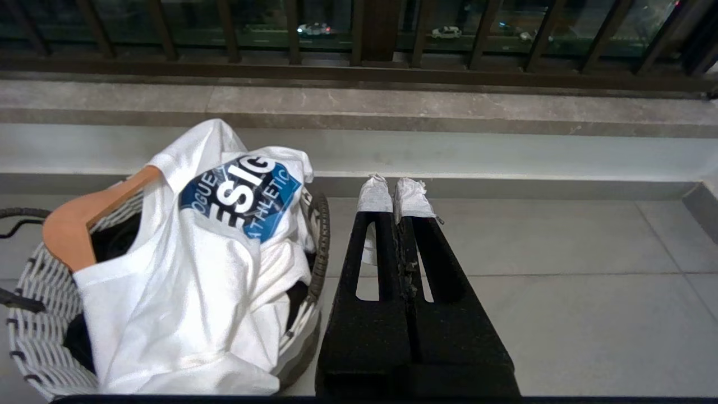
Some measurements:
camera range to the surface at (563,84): 786 millimetres
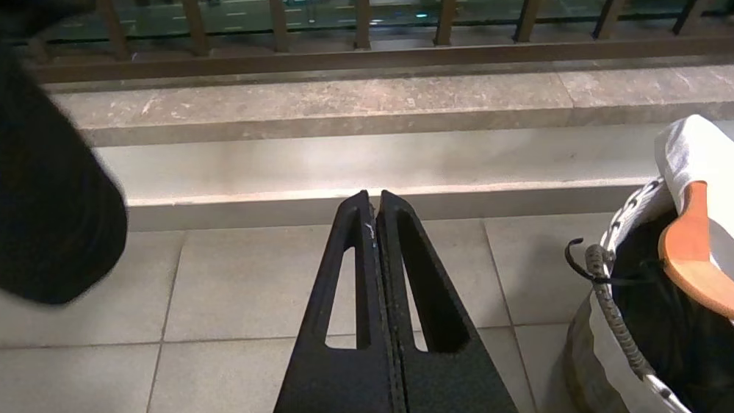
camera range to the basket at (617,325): 472 millimetres
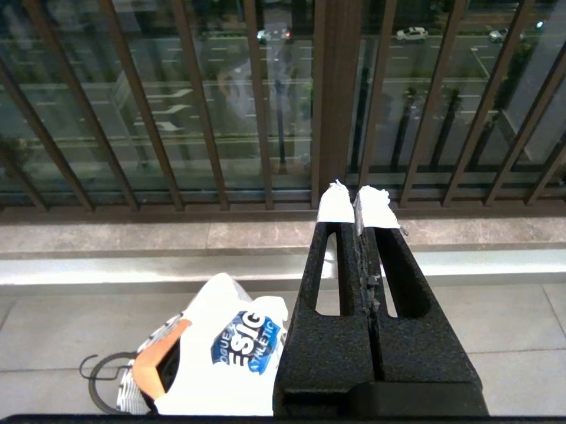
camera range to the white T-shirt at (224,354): 769 millimetres
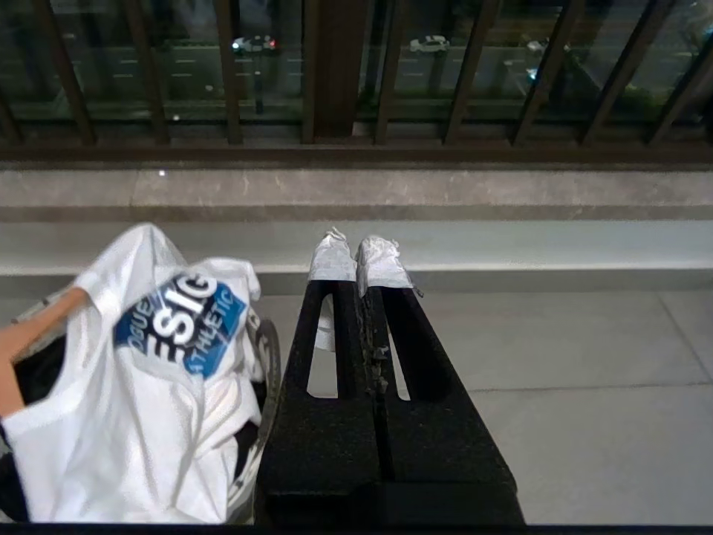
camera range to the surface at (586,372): 963 millimetres
